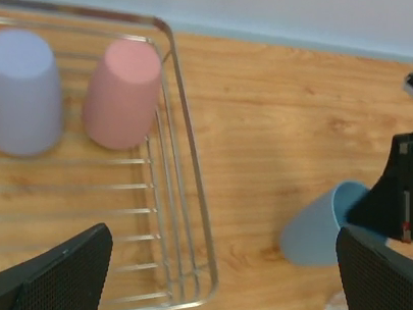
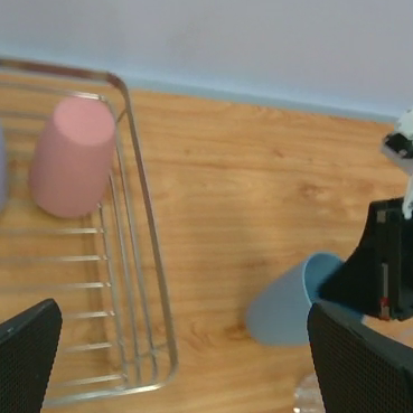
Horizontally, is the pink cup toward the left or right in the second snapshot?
left
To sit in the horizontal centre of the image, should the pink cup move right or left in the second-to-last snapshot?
right
